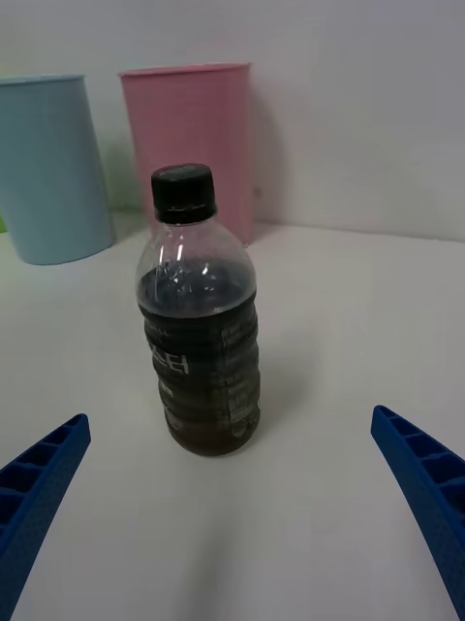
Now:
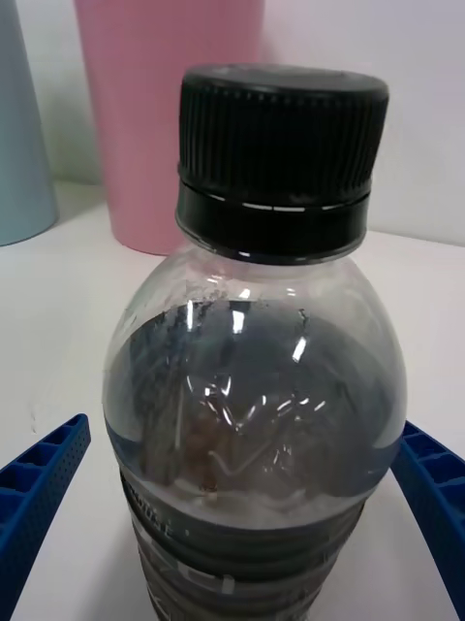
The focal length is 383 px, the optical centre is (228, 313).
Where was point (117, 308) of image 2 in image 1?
hidden
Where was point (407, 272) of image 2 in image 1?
[376, 264]
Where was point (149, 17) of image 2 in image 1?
[171, 104]
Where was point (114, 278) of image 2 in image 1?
hidden
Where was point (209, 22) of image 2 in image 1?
[210, 102]
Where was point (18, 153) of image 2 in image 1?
[89, 194]
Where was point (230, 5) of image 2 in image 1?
[223, 89]
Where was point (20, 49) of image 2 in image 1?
[91, 125]
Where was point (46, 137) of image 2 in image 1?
[106, 179]
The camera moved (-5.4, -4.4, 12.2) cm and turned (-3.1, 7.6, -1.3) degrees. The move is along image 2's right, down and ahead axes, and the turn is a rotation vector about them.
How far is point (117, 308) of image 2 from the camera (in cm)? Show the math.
Same point in image 1: hidden, so can't triangulate
Depth by eye ≈ 30.5 cm
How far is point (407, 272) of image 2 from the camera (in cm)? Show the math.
Same point in image 1: (376, 264)
Lens distortion: small
Without the rotation = (376, 264) rotated by (3.1, -7.6, 1.3) degrees = (322, 248)
Disparity in x = 322 - 407 = -85 px
Pixels from centre = 322 - 228 = 94 px
Depth = (focal length * move right - pixels from centre * move ahead) / disparity = (383 * (-5.4) - 94 * 12.2) / (-85) = (-2068.2 - 1146.8) / (-85) = -3215 / (-85) = 37.8 cm
